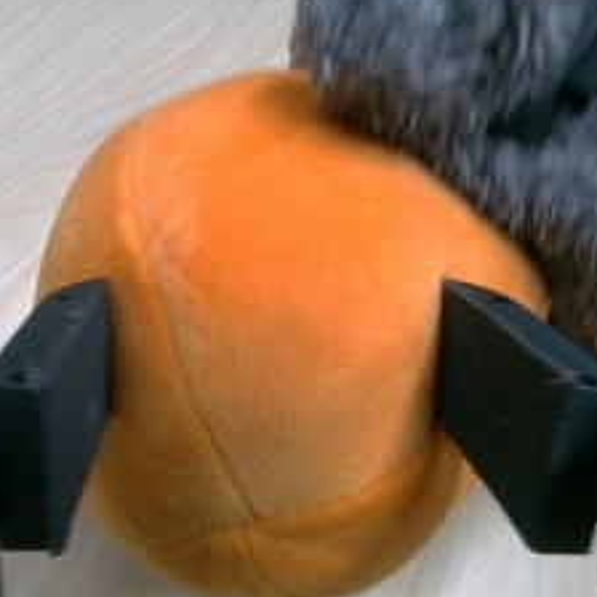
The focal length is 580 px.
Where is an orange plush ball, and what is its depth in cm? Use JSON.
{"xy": [273, 235], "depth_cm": 9.0}
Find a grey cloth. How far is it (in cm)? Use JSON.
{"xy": [430, 41], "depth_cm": 10.9}
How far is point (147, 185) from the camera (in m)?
0.09
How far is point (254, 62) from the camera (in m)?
0.37
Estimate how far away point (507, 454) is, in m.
0.08
